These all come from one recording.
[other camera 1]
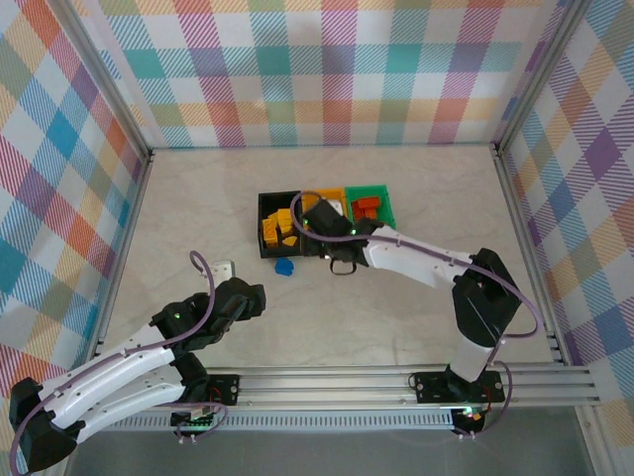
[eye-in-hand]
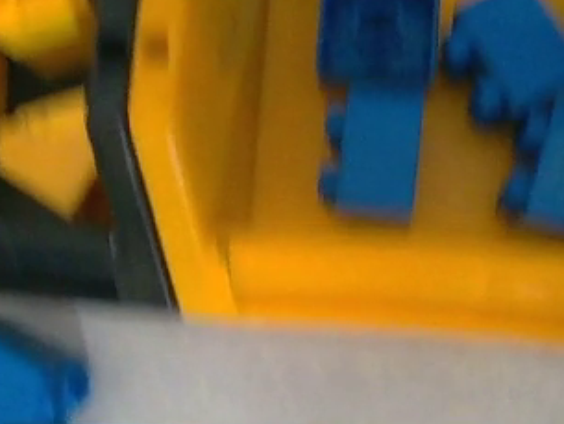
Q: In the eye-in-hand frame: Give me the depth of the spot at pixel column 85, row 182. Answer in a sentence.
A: The spot at pixel column 85, row 182 sits 0.196 m from the camera.
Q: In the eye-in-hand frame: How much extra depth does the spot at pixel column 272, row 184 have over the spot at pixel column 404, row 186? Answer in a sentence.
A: Compared with the spot at pixel column 404, row 186, the spot at pixel column 272, row 184 is farther from the lens by 0.036 m.
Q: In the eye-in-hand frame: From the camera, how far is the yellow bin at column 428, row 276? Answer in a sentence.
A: In camera coordinates, the yellow bin at column 428, row 276 has a depth of 0.169 m.
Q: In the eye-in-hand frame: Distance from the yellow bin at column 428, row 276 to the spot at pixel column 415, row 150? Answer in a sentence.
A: From the spot at pixel column 415, row 150 to the yellow bin at column 428, row 276 it is 0.033 m.
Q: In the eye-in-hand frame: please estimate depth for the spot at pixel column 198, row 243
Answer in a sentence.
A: The estimated depth of the spot at pixel column 198, row 243 from the camera is 0.169 m.
